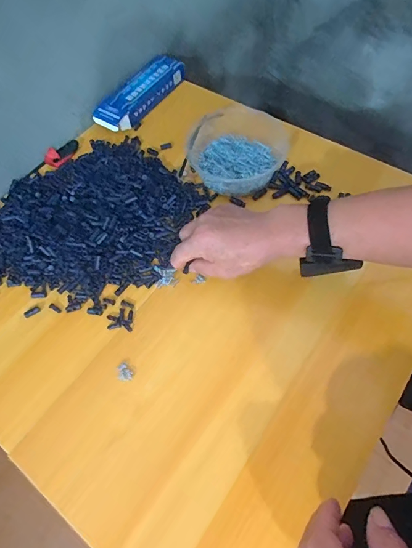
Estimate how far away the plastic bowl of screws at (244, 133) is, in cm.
52.9
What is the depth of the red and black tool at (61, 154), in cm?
56.5
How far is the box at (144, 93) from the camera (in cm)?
60.8
